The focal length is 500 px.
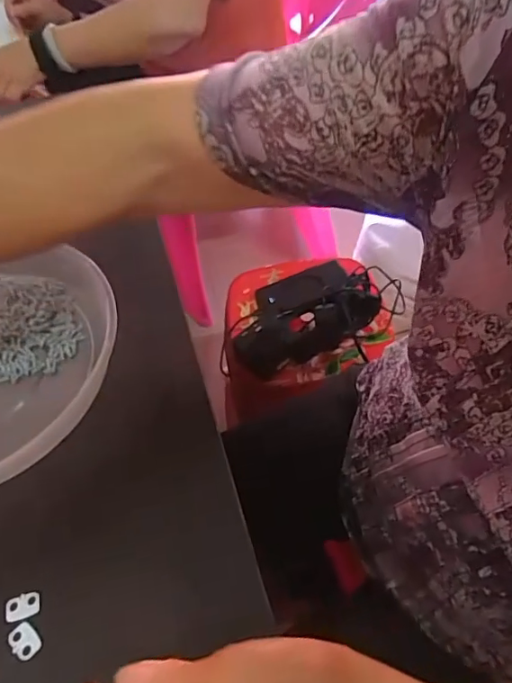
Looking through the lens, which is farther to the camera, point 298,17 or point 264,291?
point 298,17

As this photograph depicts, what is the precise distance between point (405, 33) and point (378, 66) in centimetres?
1.5

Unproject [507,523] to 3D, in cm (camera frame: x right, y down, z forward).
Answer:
(14.6, 10.5, 27.9)

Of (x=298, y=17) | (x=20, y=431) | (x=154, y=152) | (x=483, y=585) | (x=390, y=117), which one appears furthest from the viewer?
(x=298, y=17)

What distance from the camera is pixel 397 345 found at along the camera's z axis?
18.46 inches

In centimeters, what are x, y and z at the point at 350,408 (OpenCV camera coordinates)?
(10.5, 7.5, 54.4)

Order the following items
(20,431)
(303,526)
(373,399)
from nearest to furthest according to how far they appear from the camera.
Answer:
(20,431)
(373,399)
(303,526)

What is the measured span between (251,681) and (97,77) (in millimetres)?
931

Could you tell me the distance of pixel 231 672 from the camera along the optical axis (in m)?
0.21

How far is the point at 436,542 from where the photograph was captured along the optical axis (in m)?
0.33

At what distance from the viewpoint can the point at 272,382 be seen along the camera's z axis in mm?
755

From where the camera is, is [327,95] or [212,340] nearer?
[327,95]

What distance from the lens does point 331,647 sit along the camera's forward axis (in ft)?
0.73

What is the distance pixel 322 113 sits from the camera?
229 mm

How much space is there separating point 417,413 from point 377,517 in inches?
4.36

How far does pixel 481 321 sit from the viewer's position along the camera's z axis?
262mm

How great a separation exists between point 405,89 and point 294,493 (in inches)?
16.90

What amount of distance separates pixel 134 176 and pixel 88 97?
0.148ft

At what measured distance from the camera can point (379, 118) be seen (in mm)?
220

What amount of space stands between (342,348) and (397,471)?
0.41 metres

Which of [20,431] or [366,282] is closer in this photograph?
[20,431]

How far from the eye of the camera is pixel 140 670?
234 millimetres

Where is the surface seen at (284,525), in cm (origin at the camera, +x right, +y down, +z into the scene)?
(3.2, 19.8, 53.4)
